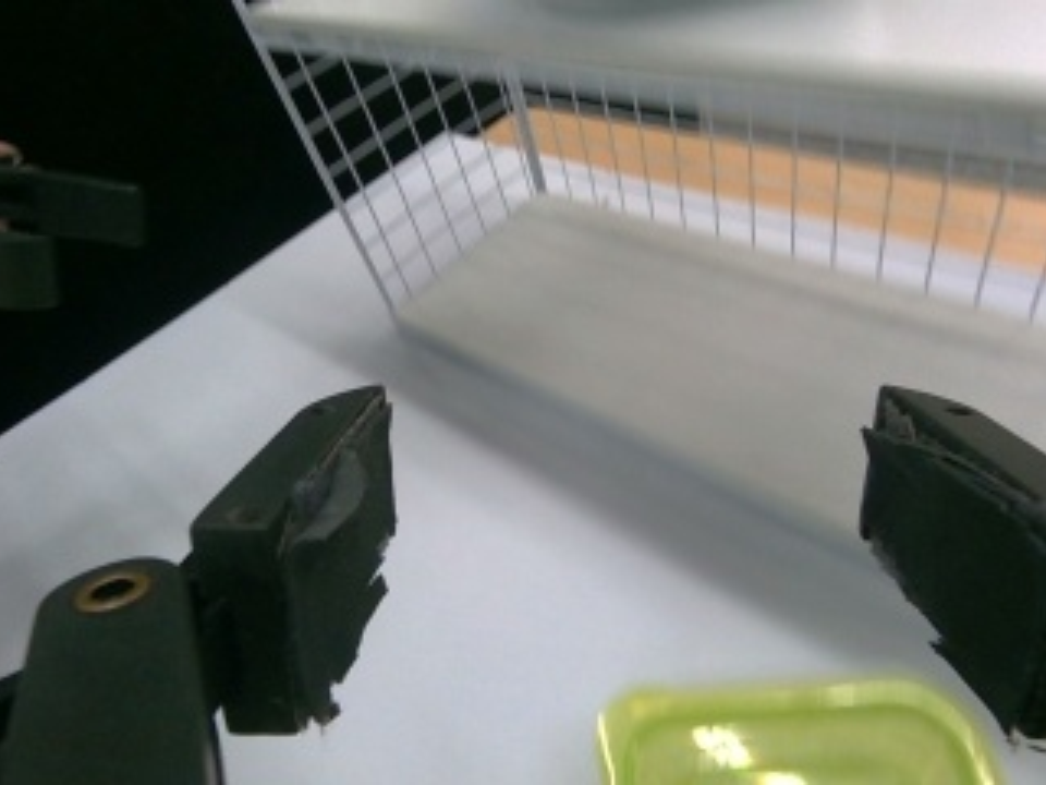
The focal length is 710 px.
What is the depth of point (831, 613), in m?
0.286
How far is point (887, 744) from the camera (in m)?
0.207
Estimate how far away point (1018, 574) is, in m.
0.068
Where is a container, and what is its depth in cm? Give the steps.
Pixel: (802, 737)
Edge pixels: (599, 731), (978, 731)
Size in pixels = 978 − 599 = 379 px
True size ≈ 11.0 cm
Distance from the camera = focal length × true size ÷ size in pixels = 710 × 11.0 ÷ 379 = 20.6 cm
